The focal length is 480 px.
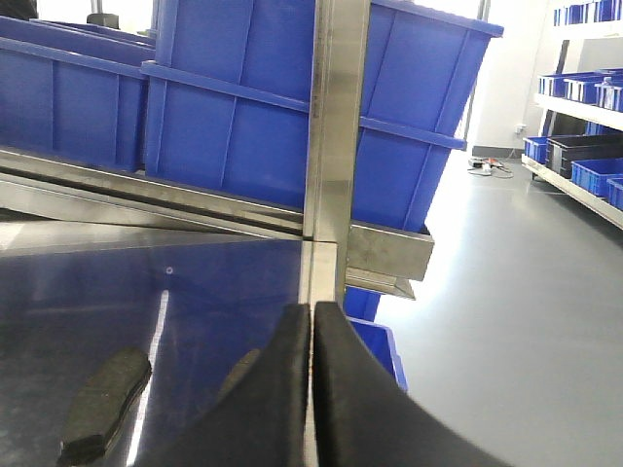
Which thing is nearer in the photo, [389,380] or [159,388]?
[389,380]

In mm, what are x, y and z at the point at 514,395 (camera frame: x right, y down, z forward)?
(654, 575, 1584)

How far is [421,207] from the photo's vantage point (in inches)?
29.09

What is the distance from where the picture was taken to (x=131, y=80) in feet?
2.38

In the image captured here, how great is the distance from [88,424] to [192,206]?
1.402ft

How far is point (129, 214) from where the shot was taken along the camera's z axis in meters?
0.67

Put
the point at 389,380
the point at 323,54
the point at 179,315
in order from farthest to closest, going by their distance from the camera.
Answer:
the point at 323,54, the point at 179,315, the point at 389,380

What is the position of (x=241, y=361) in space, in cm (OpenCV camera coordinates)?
(-5.6, 11.2, 38.0)

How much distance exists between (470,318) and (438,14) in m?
1.63

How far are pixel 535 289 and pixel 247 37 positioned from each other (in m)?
2.08

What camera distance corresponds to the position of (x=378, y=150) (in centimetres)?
71.0

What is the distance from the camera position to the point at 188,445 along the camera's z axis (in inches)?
2.56

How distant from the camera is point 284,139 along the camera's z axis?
28.01 inches

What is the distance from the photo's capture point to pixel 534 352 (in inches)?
71.50

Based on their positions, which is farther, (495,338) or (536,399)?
(495,338)

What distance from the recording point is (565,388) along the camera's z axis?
163.2 cm

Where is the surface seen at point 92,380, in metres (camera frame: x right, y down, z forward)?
(-0.158, 0.117, 0.350)

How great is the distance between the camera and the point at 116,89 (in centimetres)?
73.5

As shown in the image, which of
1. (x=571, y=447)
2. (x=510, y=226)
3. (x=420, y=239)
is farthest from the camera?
(x=510, y=226)

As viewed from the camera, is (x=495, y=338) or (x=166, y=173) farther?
(x=495, y=338)

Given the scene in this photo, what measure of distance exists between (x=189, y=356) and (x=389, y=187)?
426 millimetres

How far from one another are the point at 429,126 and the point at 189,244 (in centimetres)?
37.6

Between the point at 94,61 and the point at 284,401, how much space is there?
75.0 centimetres
